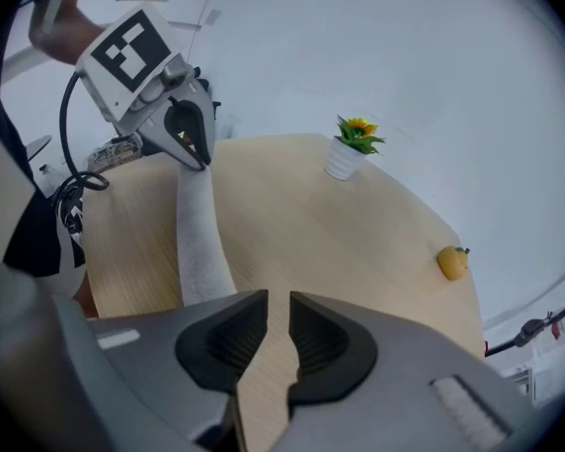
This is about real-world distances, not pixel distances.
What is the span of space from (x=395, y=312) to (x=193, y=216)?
1.043 ft

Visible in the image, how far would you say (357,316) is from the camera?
68 millimetres

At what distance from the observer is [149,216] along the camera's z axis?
0.169 meters

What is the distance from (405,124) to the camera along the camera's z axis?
505 mm

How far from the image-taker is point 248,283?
0.160m

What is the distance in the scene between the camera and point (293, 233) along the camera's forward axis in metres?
0.228

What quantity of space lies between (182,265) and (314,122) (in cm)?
99.5

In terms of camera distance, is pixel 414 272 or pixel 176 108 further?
pixel 414 272

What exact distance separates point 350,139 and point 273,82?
3.092 ft

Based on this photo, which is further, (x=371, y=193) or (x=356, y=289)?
(x=371, y=193)

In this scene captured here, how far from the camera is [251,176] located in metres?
0.296

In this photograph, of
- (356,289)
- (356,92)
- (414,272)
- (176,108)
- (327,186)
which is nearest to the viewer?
(176,108)

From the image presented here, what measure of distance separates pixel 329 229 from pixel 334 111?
2.659 feet

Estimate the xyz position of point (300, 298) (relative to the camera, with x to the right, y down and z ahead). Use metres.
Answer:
(0.013, 0.051, 0.099)

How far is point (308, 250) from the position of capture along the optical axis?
215mm

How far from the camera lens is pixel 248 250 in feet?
0.613

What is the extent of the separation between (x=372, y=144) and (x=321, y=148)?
0.345m

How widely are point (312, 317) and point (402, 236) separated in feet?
1.228

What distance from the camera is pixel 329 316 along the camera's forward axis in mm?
70

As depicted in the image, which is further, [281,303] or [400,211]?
[400,211]

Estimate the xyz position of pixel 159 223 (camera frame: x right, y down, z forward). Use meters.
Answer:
(-0.166, -0.002, 0.167)

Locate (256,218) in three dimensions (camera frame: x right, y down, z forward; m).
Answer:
(-0.040, -0.012, 0.226)

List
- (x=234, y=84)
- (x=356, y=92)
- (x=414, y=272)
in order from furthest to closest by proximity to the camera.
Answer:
(x=234, y=84) → (x=356, y=92) → (x=414, y=272)
